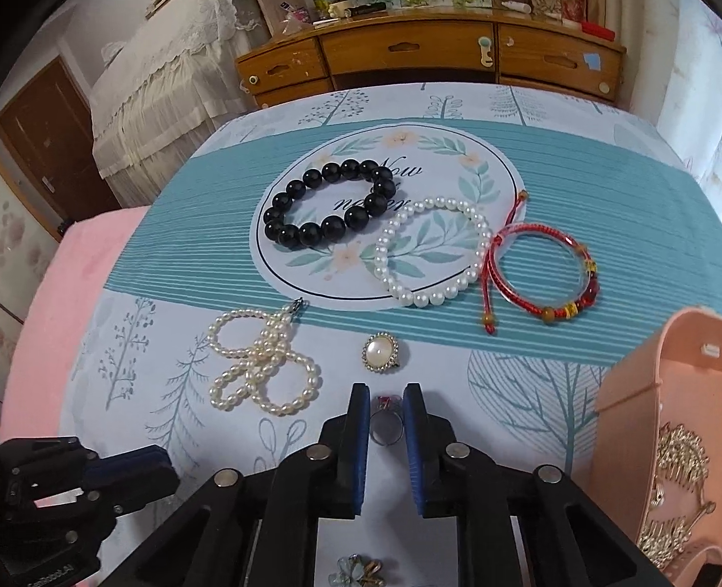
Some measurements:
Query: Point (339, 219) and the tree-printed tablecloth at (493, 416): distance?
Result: 14.0 centimeters
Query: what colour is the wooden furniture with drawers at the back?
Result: brown
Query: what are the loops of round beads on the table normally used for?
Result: wearing on the wrist as jewellery
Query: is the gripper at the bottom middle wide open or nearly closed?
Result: nearly closed
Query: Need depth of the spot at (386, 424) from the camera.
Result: 12.1 centimeters
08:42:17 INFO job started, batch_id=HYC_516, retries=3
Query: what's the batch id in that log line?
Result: HYC_516
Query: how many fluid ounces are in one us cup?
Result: 8 fluid ounces
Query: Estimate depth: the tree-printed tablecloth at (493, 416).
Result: 11.1 centimeters
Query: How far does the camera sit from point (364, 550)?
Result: 9.2 centimeters
